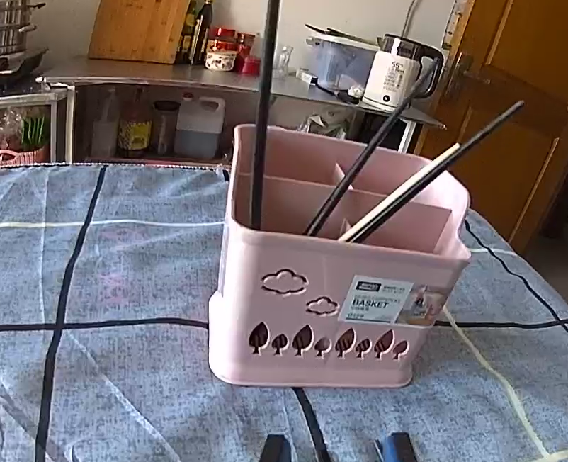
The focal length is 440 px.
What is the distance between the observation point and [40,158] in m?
1.057

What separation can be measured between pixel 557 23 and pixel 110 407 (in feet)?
5.857

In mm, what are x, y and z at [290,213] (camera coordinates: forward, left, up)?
(263, -3, 10)

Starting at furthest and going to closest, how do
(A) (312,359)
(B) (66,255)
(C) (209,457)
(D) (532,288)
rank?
(D) (532,288), (B) (66,255), (A) (312,359), (C) (209,457)

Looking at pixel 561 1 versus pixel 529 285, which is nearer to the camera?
pixel 529 285

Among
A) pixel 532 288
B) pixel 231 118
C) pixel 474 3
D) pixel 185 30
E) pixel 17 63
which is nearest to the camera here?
pixel 532 288

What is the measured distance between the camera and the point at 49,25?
125.1 cm

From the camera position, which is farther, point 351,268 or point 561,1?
point 561,1

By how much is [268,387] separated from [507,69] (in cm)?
153.0

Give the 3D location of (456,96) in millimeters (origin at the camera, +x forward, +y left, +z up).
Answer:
(1383, -570, 491)

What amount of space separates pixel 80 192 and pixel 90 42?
1130mm

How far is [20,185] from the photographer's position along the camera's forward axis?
447 millimetres

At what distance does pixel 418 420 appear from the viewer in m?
0.257

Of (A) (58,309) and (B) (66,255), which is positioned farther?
(B) (66,255)

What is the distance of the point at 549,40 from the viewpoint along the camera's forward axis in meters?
1.317

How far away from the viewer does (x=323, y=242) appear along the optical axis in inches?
8.81

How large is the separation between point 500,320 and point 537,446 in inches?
6.23

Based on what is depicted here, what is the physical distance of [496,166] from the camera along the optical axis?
1573mm

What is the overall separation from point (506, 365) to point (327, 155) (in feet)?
0.754

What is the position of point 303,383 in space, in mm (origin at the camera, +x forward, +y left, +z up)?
(273, -12, -99)

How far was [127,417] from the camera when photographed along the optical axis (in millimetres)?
220

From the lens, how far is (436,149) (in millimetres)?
1479

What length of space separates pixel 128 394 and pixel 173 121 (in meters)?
1.333
